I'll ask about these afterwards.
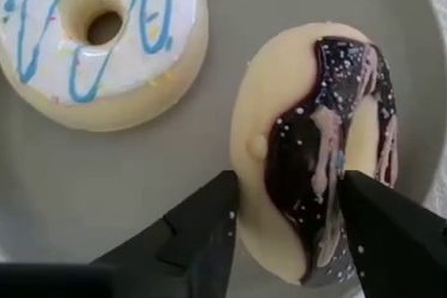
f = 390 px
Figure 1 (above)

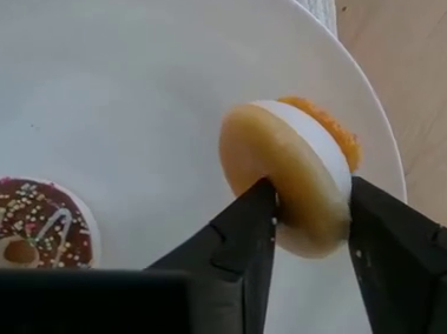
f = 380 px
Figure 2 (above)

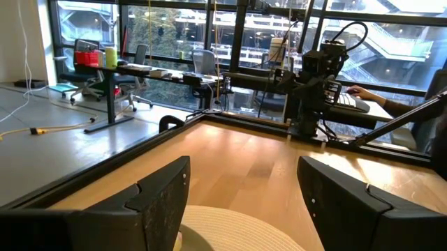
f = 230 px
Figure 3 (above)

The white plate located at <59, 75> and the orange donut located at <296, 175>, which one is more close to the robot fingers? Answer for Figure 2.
The orange donut, it's closer.

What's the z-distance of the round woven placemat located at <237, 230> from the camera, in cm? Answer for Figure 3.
About 32.5 cm from the camera.

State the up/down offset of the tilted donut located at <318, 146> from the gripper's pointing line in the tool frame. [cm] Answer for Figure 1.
You need 1.7 cm up.

